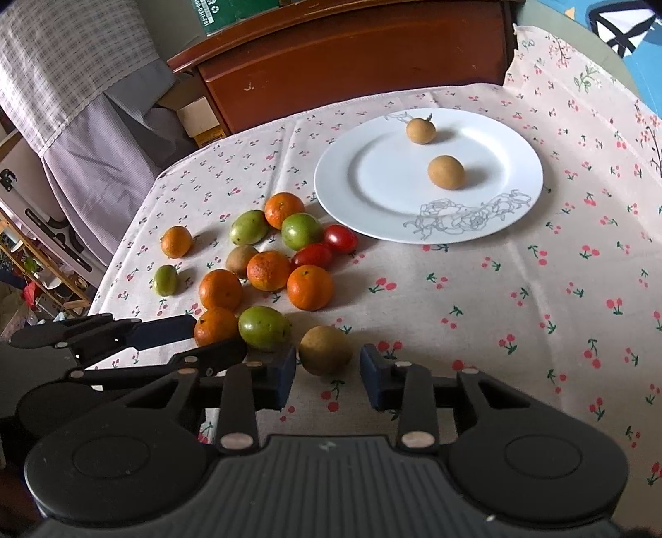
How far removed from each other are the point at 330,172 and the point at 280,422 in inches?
8.30

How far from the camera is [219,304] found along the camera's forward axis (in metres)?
0.206

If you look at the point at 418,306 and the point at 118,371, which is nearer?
the point at 118,371

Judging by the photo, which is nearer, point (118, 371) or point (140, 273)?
point (118, 371)

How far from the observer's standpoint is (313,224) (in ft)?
0.726

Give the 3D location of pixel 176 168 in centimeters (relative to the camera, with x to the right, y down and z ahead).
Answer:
(-24.4, -17.9, 43.7)

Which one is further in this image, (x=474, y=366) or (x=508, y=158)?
(x=508, y=158)

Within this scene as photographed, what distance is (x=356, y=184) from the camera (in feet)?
0.848

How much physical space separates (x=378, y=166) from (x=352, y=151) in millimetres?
37

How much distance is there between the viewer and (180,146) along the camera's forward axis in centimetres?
56.4

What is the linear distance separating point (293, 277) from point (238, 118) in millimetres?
340

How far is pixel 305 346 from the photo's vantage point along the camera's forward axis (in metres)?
0.151

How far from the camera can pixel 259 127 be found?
1.337ft

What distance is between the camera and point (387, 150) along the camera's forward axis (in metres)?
0.281

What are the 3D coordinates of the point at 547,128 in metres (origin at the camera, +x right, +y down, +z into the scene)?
(0.244, -0.165, 0.247)

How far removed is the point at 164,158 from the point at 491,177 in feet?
1.992

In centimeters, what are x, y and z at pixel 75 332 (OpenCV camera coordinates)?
(-16.2, 3.5, 14.8)

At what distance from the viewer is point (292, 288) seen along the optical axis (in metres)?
0.191

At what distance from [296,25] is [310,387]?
0.398m

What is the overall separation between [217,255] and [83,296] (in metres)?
0.809

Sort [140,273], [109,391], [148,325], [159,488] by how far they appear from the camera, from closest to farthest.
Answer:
[159,488]
[109,391]
[148,325]
[140,273]

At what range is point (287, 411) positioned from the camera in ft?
0.532

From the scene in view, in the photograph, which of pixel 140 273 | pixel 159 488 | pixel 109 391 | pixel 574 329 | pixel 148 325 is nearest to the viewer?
pixel 159 488
